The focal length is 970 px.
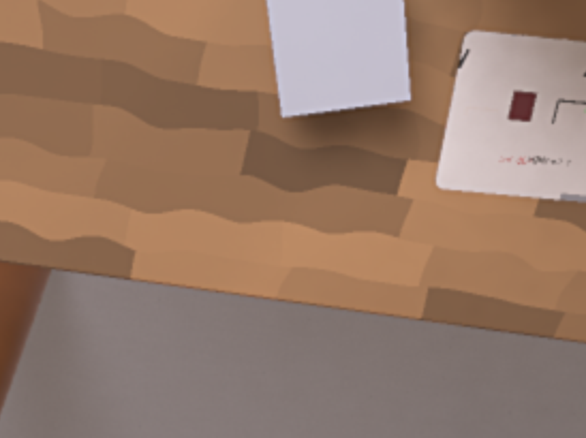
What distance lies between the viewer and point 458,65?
30.9 centimetres

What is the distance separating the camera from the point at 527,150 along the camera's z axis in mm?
322

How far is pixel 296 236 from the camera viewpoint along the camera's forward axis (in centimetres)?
33.2

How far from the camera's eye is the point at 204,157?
1.042 ft

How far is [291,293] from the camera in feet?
1.120

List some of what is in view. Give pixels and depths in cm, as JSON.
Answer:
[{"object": "card", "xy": [578, 120], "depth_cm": 31.9}, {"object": "block", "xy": [336, 30], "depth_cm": 26.5}]

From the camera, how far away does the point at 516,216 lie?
0.334 metres

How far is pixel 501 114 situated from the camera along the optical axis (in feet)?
1.038

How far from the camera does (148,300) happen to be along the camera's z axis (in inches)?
45.89
